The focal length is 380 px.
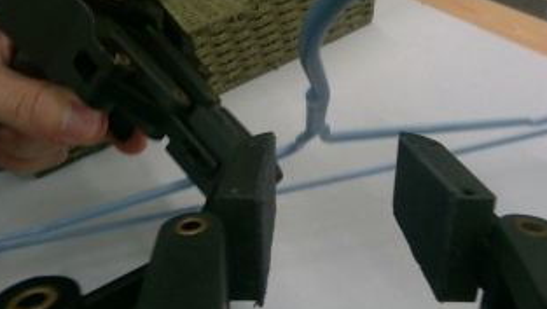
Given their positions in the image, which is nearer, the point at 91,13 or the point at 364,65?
the point at 91,13

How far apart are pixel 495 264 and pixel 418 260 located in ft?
0.072

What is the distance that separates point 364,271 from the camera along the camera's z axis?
236mm

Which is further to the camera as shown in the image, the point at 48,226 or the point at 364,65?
the point at 364,65

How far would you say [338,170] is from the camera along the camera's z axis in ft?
0.960

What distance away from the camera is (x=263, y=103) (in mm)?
358

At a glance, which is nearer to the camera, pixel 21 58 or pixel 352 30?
pixel 21 58

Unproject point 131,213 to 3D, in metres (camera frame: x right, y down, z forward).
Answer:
(-0.105, 0.044, 0.293)

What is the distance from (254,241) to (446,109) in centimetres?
29.6

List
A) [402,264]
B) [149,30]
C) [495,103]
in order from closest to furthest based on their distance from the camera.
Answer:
[149,30]
[402,264]
[495,103]

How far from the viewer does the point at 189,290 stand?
0.054 metres

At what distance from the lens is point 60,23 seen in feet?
0.481

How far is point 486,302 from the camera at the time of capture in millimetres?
69

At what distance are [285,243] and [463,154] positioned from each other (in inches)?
6.07

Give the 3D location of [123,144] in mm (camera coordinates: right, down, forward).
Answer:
(-79, -6, 206)

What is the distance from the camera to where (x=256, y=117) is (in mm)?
347

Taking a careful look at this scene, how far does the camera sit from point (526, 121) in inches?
11.69

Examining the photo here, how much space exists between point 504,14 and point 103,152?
47.1 centimetres

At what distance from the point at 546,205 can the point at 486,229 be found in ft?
0.747

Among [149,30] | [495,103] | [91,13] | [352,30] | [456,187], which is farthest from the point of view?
[352,30]

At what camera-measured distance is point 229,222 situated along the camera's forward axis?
0.240 feet

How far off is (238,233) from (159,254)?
0.017 meters

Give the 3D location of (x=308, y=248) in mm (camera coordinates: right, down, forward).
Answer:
(24, 63, 252)
